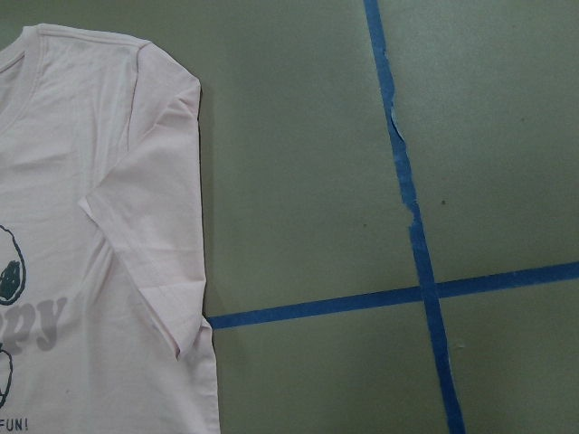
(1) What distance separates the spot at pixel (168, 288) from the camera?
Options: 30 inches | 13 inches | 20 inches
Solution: 13 inches
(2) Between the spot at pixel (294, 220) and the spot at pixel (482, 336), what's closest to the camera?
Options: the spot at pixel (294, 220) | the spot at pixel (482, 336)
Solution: the spot at pixel (482, 336)
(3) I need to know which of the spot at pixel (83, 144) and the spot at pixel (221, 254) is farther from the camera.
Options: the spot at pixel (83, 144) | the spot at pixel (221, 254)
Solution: the spot at pixel (83, 144)
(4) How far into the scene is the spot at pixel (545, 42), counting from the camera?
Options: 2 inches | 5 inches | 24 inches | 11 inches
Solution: 11 inches
